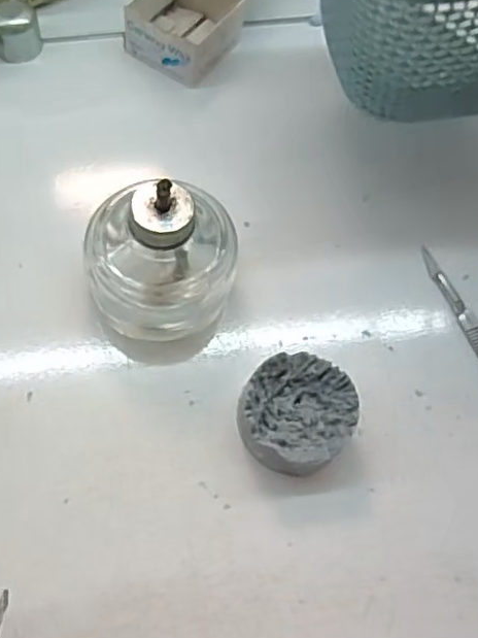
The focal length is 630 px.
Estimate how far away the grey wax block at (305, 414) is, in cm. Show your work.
Edges: (297, 351), (297, 477)
Actual size ≈ 5.8 cm
Size in pixels = 477 - 351 = 126 px
Depth = focal length * actual size / size in pixels = 630 * 5.8 / 126 = 29.0 cm
